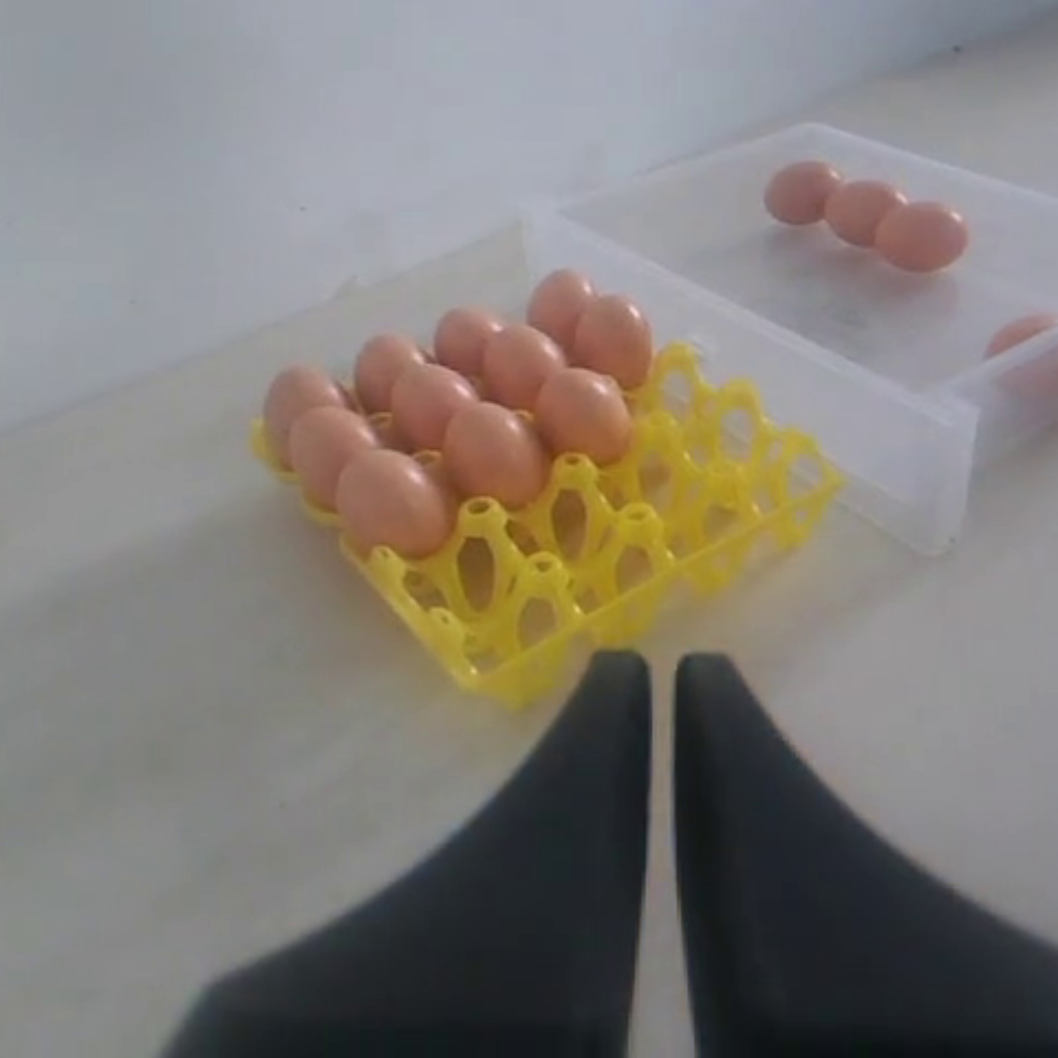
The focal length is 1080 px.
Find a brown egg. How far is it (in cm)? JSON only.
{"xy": [796, 192], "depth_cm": 65.0}
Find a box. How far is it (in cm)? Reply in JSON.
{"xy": [768, 281], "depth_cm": 60.6}
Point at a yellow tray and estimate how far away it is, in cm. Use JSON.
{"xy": [713, 479], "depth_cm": 39.6}
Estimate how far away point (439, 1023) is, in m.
0.050
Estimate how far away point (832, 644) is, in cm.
36.0
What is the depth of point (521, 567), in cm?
35.3
